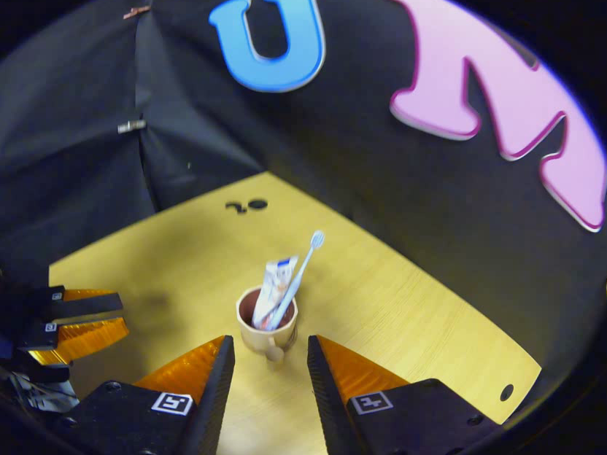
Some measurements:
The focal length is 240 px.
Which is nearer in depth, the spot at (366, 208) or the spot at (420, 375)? the spot at (420, 375)
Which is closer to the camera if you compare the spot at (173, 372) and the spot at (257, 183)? the spot at (173, 372)
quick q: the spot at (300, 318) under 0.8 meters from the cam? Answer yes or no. yes
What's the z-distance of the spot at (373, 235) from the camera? 0.517 meters
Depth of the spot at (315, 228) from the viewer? 0.544 meters
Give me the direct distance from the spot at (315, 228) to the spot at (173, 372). 0.480 meters
